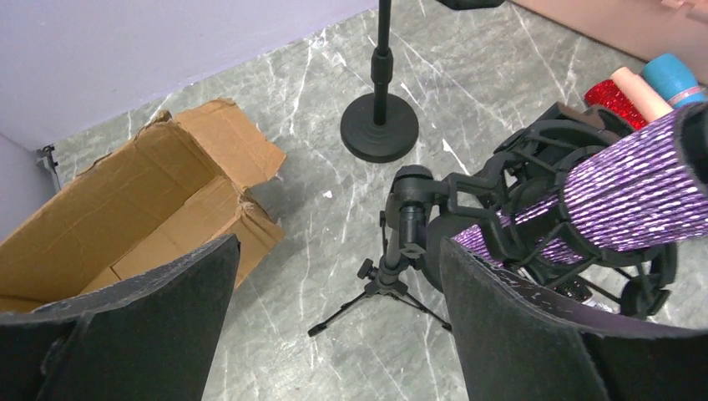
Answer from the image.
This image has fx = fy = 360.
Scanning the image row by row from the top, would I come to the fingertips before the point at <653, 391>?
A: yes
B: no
A: yes
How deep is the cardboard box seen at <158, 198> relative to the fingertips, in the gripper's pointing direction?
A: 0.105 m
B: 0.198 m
B: 0.198 m
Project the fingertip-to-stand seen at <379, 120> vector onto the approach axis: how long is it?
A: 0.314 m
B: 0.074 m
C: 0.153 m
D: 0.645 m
A: 0.314 m
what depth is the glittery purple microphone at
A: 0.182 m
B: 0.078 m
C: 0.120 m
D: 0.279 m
C: 0.120 m
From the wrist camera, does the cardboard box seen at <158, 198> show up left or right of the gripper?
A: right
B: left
B: left
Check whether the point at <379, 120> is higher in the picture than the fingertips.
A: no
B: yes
B: yes
